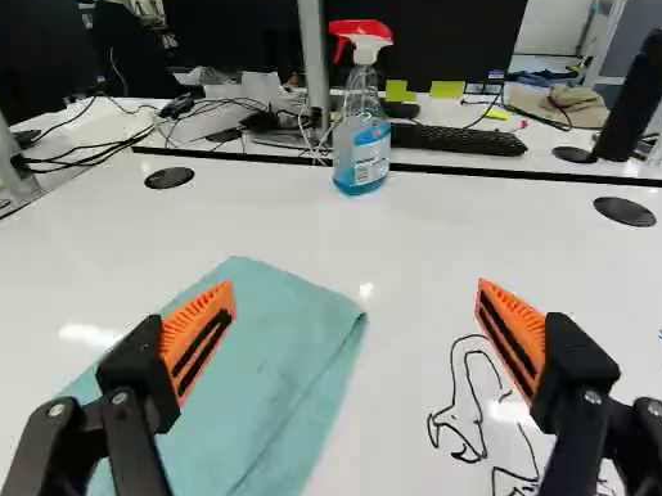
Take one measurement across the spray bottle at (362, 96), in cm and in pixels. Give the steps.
Real size ≈ 26.0 cm
Endpoints: (360, 20), (365, 192)
Size in pixels = √((365 - 360)² + (192 - 20)²) = 172 px
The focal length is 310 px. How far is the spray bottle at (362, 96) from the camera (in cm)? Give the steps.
Distance = focal length · real size / size in pixels = 310 · 26.0 / 172 = 46.9 cm
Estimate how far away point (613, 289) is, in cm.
37.6
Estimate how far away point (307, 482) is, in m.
0.22
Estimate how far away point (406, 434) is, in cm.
24.9
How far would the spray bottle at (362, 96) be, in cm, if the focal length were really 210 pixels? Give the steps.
Distance = focal length · real size / size in pixels = 210 · 26.0 / 172 = 31.7 cm
